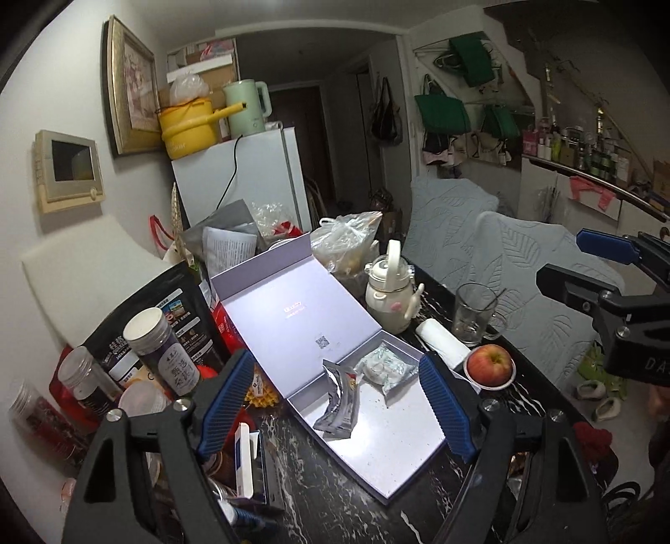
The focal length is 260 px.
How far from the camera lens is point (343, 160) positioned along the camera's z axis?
11.039 ft

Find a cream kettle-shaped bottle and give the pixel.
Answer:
[391,297]

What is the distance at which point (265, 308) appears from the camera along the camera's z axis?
0.46m

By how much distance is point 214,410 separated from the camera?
0.234 feet

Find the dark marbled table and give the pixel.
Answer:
(335, 493)

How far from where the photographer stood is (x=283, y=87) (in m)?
2.82

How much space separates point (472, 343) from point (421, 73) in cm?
202.4

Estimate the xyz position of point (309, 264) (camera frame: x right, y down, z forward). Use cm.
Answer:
(-5.1, -3.9, 53.6)

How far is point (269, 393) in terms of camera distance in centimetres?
39.8

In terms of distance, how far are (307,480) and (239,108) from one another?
3.290 ft

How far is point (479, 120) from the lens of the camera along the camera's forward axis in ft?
5.68

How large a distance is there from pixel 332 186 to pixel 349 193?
1.356 ft

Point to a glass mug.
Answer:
[473, 314]

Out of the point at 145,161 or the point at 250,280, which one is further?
the point at 145,161

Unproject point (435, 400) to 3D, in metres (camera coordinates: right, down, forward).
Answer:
(0.040, 0.046, 0.089)

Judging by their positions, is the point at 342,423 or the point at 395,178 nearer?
the point at 342,423

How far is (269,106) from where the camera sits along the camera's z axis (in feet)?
2.90

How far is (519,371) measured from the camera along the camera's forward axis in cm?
38.2

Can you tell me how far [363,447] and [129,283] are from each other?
52.8cm

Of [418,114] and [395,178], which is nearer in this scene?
[418,114]
